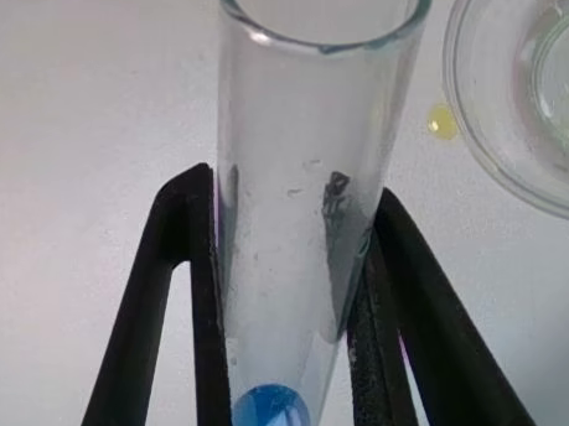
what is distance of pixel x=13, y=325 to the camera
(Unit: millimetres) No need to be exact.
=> 321
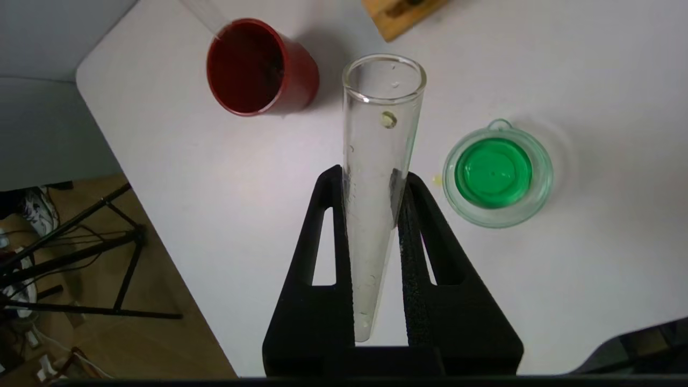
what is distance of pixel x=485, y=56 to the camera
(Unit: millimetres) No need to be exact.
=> 322
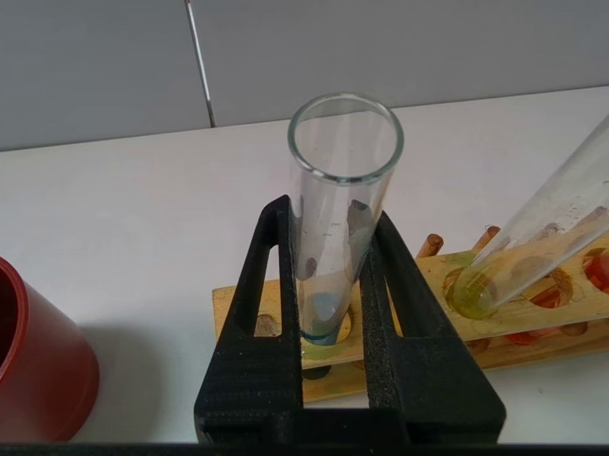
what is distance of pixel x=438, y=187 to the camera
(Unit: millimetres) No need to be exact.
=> 308
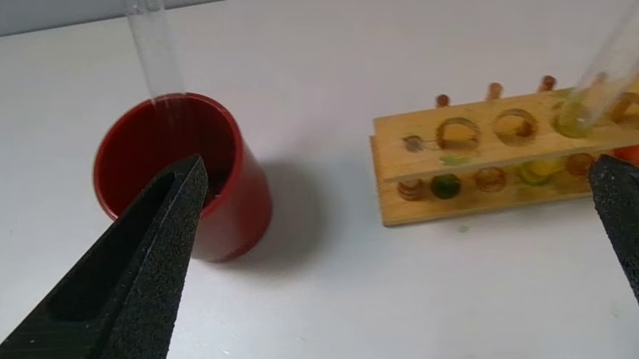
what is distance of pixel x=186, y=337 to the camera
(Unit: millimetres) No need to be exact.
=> 321
